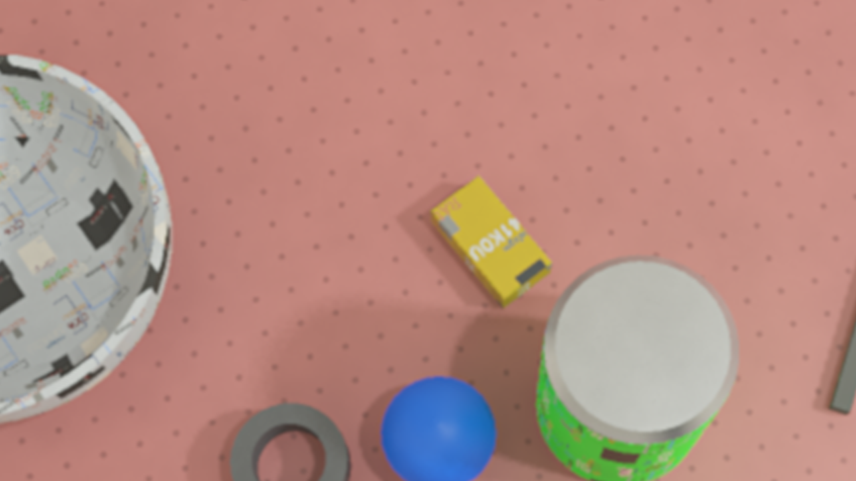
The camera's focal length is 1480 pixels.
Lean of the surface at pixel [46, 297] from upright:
90 degrees
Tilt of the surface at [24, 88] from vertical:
11 degrees
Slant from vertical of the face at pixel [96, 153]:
34 degrees
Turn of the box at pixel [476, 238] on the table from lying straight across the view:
52 degrees
